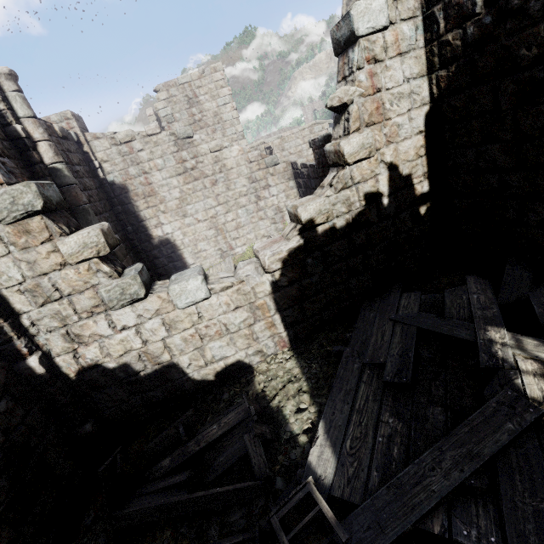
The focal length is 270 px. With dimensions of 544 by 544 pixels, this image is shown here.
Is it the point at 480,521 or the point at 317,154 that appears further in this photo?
the point at 317,154

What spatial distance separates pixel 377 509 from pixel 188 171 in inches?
529

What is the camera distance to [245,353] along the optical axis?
5.84 meters

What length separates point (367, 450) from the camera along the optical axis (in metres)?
3.40

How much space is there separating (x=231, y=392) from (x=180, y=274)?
2.61 m

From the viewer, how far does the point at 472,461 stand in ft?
9.17

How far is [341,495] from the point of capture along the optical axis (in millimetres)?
3084

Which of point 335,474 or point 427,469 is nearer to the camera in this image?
point 427,469

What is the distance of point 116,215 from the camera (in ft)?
40.6

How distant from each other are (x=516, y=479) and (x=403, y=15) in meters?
6.90

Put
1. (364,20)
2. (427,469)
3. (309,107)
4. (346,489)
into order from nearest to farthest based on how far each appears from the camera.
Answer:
(427,469) → (346,489) → (364,20) → (309,107)

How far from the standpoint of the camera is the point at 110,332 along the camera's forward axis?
5.00 m

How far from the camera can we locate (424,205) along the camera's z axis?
6.06 meters

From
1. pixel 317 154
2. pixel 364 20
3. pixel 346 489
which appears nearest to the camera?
pixel 346 489

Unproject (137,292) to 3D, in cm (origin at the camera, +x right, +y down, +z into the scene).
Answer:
(-240, 37, 486)

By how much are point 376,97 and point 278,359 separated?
5519mm

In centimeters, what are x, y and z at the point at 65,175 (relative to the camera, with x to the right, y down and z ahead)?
(-594, -278, 784)

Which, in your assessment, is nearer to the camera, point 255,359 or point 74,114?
point 255,359

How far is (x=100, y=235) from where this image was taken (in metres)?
4.54

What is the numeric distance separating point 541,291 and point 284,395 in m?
4.66

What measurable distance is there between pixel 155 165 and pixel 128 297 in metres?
9.79

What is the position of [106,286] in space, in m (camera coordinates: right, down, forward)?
(-2.88, 0.24, 4.73)

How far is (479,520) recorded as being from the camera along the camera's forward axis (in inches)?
98.4
